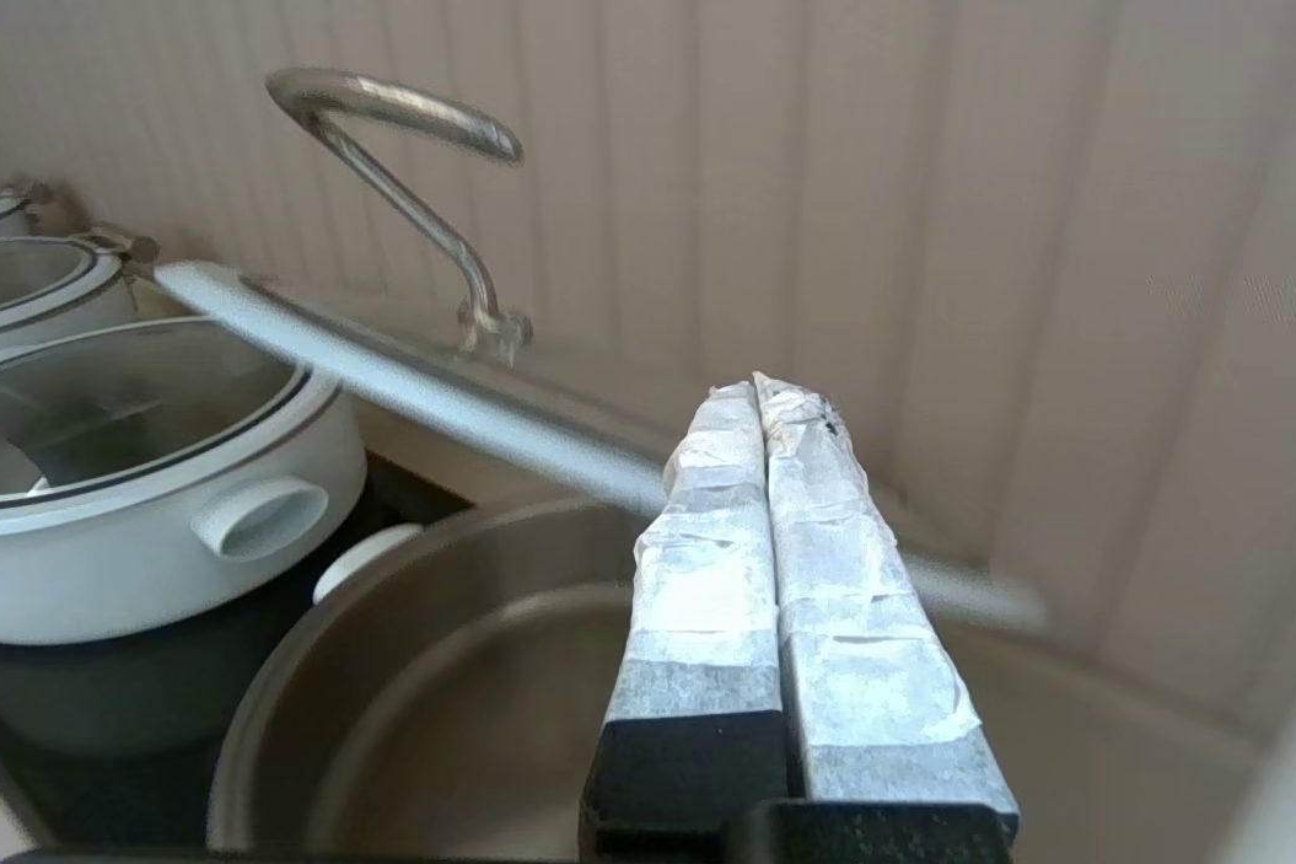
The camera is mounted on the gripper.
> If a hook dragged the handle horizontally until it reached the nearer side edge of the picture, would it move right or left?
left
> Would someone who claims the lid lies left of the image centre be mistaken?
no
